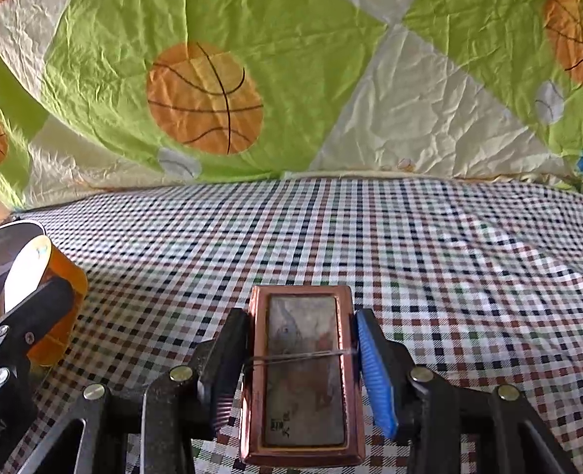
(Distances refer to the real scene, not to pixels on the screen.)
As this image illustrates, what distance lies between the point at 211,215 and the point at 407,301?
24.2 centimetres

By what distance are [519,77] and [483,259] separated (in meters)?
0.27

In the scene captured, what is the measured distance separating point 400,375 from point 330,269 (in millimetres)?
176

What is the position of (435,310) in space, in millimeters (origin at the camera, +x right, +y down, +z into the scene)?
(104, 53, 196)

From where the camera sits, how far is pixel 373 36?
284 mm

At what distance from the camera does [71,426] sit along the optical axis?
4.9cm

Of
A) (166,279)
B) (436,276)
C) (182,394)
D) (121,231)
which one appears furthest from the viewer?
(121,231)

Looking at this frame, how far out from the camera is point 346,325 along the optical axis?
0.11 meters

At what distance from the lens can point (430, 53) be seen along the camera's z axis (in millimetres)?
285

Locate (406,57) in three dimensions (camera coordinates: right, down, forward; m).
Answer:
(0.135, -0.214, 0.293)

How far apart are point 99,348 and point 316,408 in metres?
0.19

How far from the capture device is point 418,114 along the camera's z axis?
33.2 cm

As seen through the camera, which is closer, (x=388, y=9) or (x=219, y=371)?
(x=219, y=371)

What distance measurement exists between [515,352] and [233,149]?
37.8 centimetres

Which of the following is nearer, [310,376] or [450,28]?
[310,376]

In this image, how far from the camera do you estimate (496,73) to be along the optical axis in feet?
0.92

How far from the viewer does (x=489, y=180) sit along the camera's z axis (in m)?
0.36

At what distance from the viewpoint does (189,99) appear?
34.0 centimetres

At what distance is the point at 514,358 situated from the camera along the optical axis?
0.485 feet

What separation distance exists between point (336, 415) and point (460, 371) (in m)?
0.11

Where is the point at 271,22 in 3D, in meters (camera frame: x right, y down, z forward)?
(-0.025, -0.247, 0.283)

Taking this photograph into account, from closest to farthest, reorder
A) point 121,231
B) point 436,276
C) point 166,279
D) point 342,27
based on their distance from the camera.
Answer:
point 436,276
point 166,279
point 342,27
point 121,231

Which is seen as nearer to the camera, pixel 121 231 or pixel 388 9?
pixel 388 9
